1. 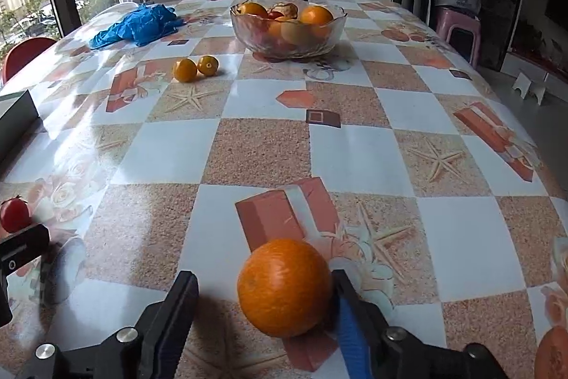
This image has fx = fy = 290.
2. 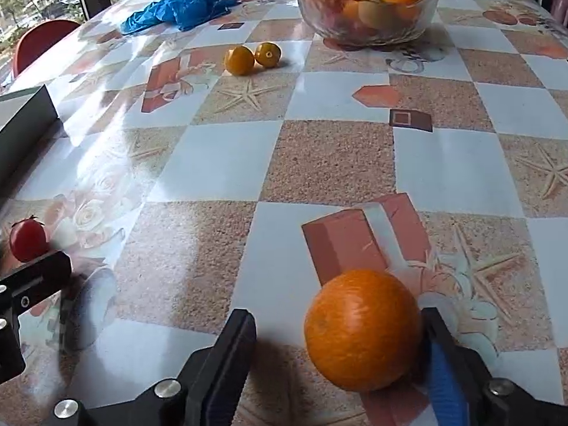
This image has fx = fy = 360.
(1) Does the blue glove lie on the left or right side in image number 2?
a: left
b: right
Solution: a
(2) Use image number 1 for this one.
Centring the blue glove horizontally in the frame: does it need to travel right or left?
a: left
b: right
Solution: b
